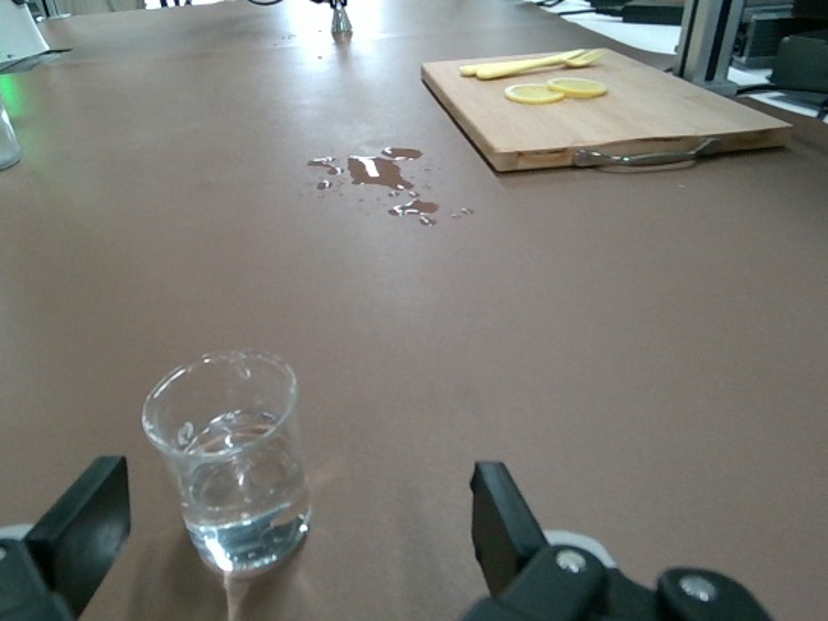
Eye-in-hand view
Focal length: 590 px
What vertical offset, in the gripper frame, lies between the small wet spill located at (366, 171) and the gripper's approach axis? It's 3.7in up.
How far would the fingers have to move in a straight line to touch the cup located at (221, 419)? Something like 3.0in.
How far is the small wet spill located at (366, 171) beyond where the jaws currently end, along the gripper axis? That'd be 13.5in.
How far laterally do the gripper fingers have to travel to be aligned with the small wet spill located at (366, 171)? Should be 1.2in to the right.
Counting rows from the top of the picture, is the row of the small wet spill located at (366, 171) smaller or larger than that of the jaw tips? The row number is smaller for the small wet spill located at (366, 171).
